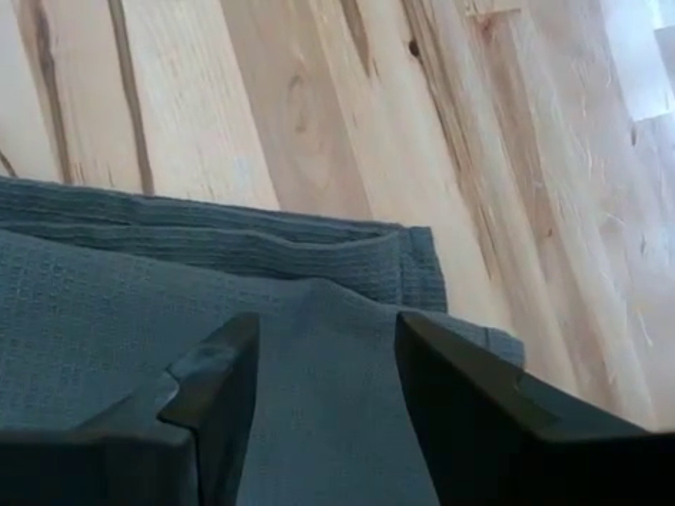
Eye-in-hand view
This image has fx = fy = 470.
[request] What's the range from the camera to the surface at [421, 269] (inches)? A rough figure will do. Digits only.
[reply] 9
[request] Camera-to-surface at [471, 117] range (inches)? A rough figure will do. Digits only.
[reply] 10
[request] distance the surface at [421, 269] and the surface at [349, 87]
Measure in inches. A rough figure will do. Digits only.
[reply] 4
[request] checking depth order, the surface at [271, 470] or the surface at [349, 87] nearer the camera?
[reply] surface at [271, 470]
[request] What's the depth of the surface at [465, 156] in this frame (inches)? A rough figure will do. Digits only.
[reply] 10
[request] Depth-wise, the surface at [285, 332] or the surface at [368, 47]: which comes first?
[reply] surface at [285, 332]
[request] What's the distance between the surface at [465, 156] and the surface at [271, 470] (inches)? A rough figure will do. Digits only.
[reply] 7
